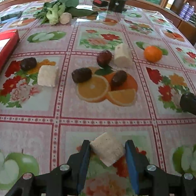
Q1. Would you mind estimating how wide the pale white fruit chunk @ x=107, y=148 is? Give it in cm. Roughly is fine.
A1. Approximately 3cm.

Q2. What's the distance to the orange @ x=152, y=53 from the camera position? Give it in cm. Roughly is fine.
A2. I'd estimate 20cm.

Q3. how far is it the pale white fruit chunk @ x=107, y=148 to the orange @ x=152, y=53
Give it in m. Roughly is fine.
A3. Roughly 0.19m in a straight line.

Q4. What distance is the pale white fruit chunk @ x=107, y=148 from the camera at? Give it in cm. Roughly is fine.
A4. 10cm, roughly.

